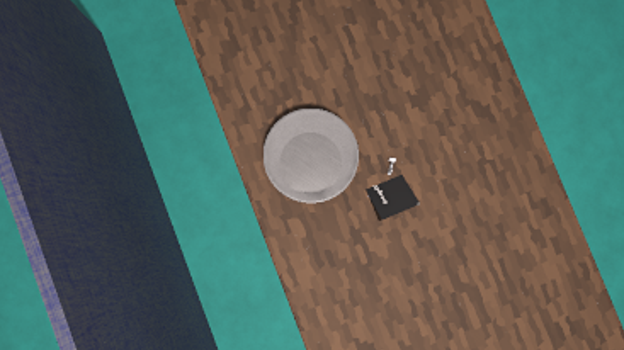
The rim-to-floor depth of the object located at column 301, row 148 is 74 mm.
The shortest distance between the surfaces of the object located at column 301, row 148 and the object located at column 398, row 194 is 43 mm.
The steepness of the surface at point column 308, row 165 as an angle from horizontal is 0°.
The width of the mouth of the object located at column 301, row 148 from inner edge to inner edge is 140 mm.
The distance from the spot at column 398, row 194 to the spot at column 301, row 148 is 176 mm.
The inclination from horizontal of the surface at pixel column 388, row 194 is 34°.
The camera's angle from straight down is 8°.
